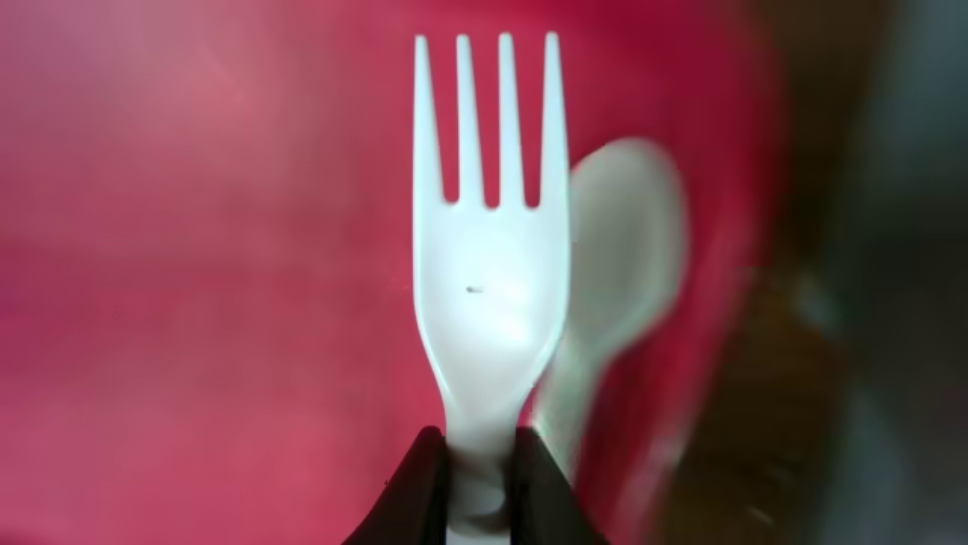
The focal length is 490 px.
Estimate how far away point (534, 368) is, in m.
0.088
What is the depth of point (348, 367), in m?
0.143
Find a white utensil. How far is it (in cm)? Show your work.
Position in the image: (492, 252)
Endpoints: (415, 287), (567, 287)
Apparent size = 567 − 415 = 152 px
Real size ≈ 2.8 cm
Distance from the camera = focal length × real size ÷ apparent size = 490 × 2.8 ÷ 152 = 9.0 cm
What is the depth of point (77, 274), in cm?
14.0
